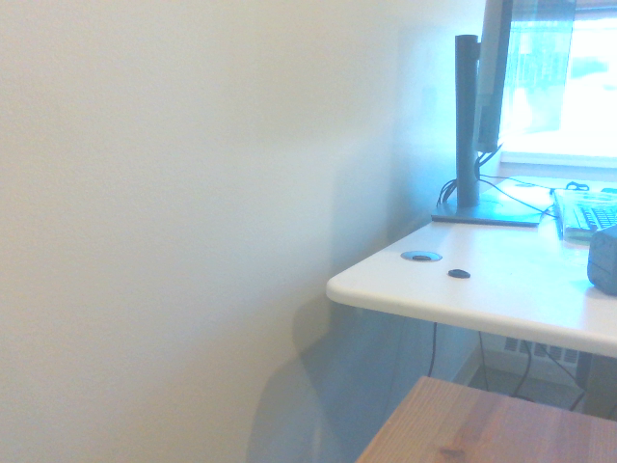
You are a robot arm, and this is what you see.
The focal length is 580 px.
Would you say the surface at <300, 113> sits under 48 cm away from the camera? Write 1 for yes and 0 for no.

0

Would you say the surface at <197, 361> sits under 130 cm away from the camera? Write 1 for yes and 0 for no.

1

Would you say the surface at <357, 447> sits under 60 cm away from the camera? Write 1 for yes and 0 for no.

0

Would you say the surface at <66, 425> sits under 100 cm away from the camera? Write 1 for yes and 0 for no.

1

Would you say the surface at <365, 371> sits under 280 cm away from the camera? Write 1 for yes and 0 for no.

1

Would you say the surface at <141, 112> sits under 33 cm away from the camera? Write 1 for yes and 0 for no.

0

